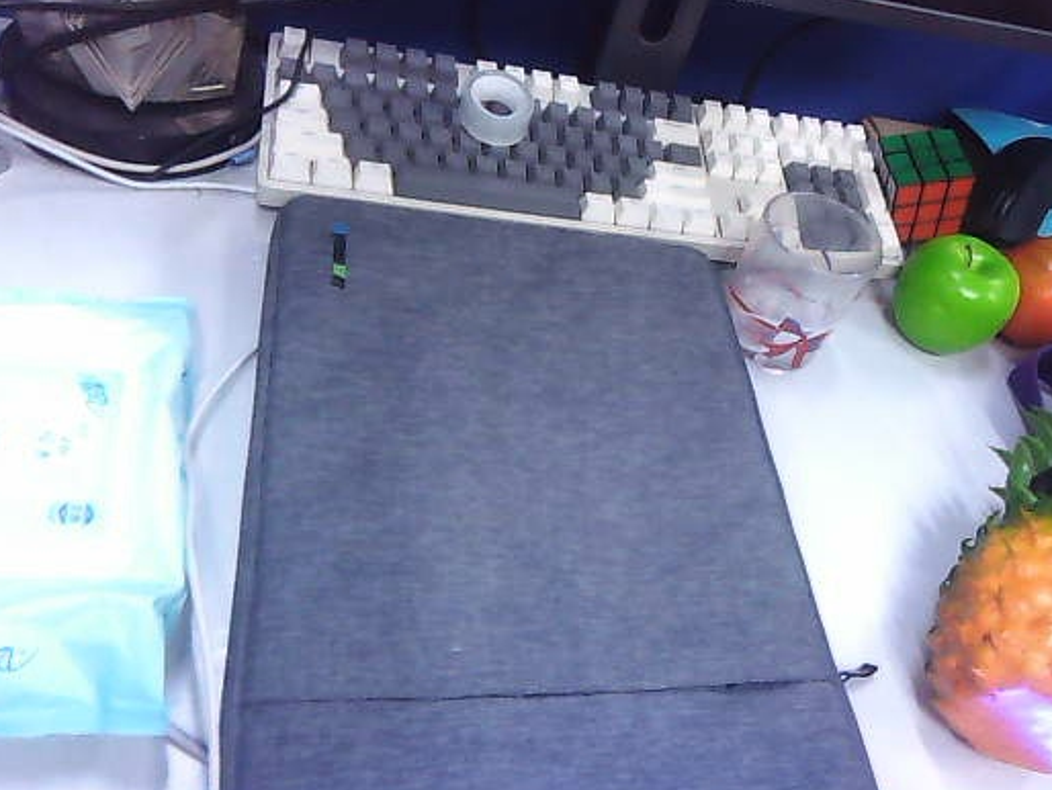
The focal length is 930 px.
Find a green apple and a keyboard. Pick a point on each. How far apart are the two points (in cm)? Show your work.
Green apple: at (958, 287), depth ≈ 63.3 cm
Keyboard: at (612, 158), depth ≈ 62.8 cm
Difference in the image plane ≈ 25.0 cm
Depth difference = 63.3 − 62.8 = 0.5 cm
Distance = √(difference in the image plane² + depth difference²) = √(25.0² + 0.5²) = 25.0 cm
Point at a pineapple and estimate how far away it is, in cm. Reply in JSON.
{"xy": [1044, 660], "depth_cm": 43.4}
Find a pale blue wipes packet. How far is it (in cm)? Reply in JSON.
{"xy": [54, 393], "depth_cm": 39.3}
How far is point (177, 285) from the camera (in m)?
0.512
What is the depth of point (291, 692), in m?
0.370
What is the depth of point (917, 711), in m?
0.481
